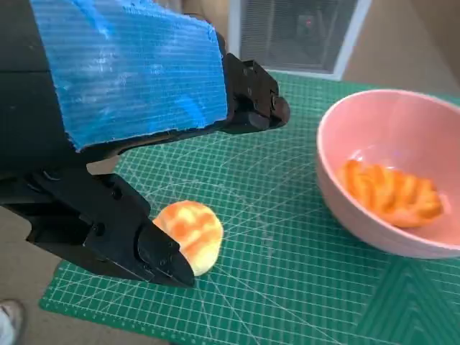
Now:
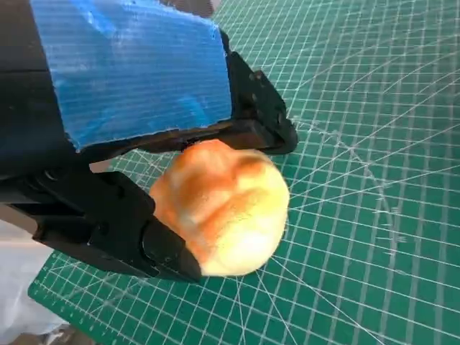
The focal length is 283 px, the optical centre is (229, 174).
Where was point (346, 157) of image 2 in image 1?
[248, 210]
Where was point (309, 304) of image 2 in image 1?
[233, 285]
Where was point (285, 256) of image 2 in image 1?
[221, 264]
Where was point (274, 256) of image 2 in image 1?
[216, 264]
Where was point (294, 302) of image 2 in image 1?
[227, 285]
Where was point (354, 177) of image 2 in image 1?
[252, 221]
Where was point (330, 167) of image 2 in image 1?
[240, 215]
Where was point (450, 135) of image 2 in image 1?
[293, 201]
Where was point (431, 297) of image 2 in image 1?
[283, 275]
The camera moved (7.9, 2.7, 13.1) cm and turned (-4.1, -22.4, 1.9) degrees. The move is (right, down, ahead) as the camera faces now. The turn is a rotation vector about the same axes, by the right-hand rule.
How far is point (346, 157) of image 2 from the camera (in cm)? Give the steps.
Match in image 1: (248, 210)
Lens distortion: small
Without the rotation = (248, 210) rotated by (4.1, 22.4, -1.9) degrees = (369, 189)
Shift in y = 189 - 157 = 32 px
Pixels from centre = 189 - 174 = 15 px
Depth = (focal length * move down - pixels from centre * move ahead) / shift = (283 * 2.7 - 15 * 13.1) / 32 = (764.1 - 196.5) / 32 = 567.6 / 32 = 17.7 cm
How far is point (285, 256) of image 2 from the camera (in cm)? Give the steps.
Match in image 1: (221, 264)
Lens distortion: small
Without the rotation = (221, 264) rotated by (4.1, 22.4, -1.9) degrees = (338, 246)
Shift in x = 338 - 285 = 53 px
Pixels from centre = 338 - 229 = 109 px
Depth = (focal length * move right - pixels from centre * move ahead) / shift = (283 * 7.9 - 109 * 13.1) / 53 = (2235.7 - 1427.9) / 53 = 807.8 / 53 = 15.2 cm
